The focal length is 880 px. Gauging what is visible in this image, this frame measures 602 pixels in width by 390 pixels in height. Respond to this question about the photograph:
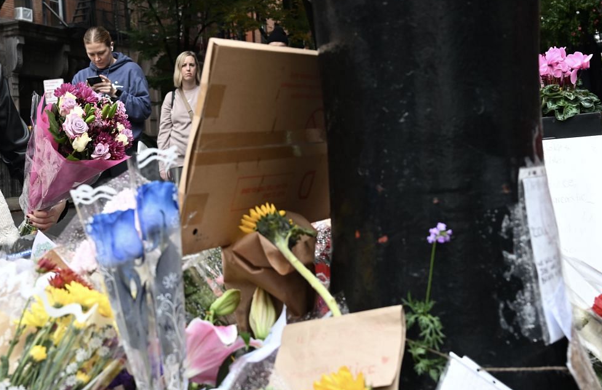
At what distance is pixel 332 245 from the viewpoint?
1996 millimetres

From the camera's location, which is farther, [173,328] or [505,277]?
[505,277]

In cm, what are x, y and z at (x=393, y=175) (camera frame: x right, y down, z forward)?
(19, -4, 180)

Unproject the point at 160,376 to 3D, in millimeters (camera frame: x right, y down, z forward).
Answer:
(-237, 304, 1473)

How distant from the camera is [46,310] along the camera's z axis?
1633 millimetres

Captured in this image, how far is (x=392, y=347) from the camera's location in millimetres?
1579

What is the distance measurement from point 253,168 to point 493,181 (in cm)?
55

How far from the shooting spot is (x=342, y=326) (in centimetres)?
164

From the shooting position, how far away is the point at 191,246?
1.93m

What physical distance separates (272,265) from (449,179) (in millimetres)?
417

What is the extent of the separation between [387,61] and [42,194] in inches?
63.7

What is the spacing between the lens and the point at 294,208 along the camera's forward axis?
2.25m

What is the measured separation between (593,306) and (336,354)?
82 cm

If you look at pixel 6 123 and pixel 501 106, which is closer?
pixel 501 106

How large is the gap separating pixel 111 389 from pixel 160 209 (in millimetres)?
554

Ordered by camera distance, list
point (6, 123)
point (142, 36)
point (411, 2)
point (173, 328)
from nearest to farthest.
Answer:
point (173, 328) < point (411, 2) < point (6, 123) < point (142, 36)

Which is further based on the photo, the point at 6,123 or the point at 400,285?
the point at 6,123

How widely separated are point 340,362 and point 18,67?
2650 cm

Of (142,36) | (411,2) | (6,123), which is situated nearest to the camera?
(411,2)

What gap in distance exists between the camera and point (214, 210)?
6.42ft

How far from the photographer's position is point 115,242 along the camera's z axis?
53.9 inches

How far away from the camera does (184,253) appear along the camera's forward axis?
1950 mm

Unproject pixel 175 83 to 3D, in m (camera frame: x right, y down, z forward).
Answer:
(-1.18, -1.05, 8.25)
